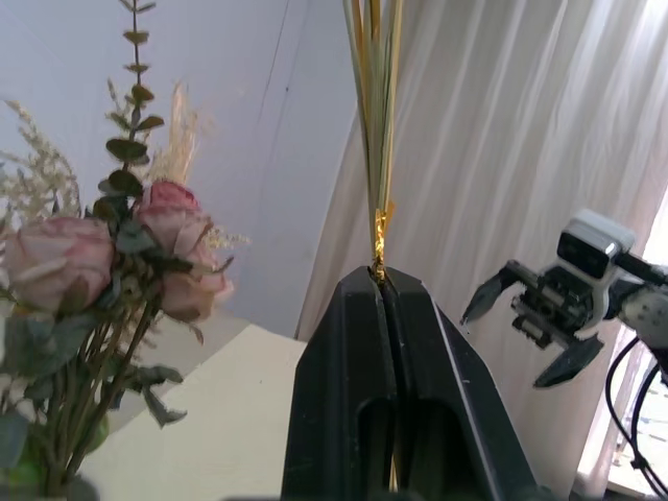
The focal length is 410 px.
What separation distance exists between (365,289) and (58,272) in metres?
0.14

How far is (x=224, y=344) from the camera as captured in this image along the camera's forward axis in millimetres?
673

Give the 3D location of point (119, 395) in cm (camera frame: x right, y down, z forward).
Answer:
(-11.7, 7.9, 22.3)

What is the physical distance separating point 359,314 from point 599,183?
171.4cm

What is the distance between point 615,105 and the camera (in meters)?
1.43

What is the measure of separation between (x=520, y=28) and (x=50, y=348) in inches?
68.08

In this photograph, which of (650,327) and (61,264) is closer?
(61,264)

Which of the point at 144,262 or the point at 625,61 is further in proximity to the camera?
the point at 625,61

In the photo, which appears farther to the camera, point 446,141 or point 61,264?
point 446,141

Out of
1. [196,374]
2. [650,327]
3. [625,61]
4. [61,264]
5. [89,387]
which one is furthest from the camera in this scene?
[625,61]

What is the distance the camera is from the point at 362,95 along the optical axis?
0.09 m

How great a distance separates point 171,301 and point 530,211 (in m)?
1.55

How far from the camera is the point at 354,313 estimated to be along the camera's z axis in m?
0.07

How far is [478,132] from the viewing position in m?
1.52

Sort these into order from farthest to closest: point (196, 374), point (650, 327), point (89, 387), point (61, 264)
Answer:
point (196, 374), point (650, 327), point (89, 387), point (61, 264)

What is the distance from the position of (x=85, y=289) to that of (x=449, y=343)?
161mm

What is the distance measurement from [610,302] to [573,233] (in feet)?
0.27

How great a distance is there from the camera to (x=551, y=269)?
342 millimetres

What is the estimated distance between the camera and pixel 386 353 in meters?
0.07

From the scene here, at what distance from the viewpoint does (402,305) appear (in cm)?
7.4

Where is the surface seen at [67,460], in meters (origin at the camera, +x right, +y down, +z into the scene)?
(-0.133, 0.105, 0.203)

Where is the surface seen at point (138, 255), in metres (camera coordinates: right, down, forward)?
(-0.089, 0.001, 0.186)

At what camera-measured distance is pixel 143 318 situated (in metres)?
0.21
